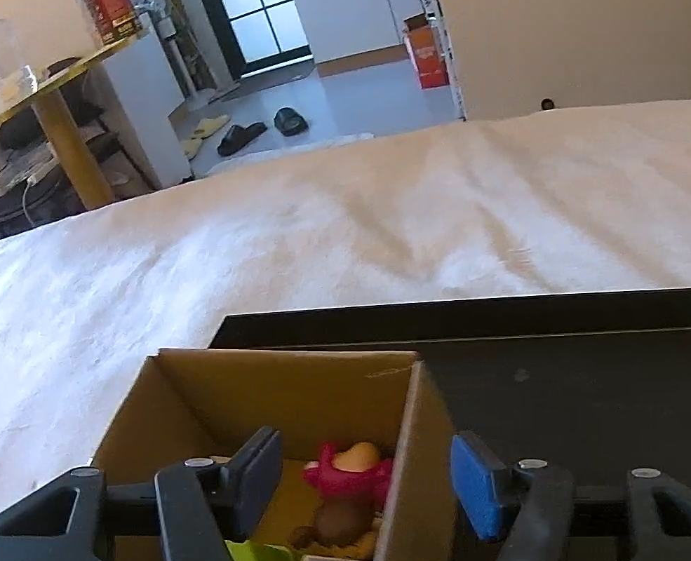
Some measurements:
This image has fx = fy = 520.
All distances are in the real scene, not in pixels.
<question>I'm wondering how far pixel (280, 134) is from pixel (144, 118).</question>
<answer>roughly 0.61 m</answer>
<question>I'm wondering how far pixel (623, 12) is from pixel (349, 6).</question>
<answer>roughly 1.61 m</answer>
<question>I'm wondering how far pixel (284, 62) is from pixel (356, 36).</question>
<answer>roughly 0.77 m</answer>
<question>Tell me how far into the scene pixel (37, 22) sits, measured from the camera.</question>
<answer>roughly 1.47 m</answer>
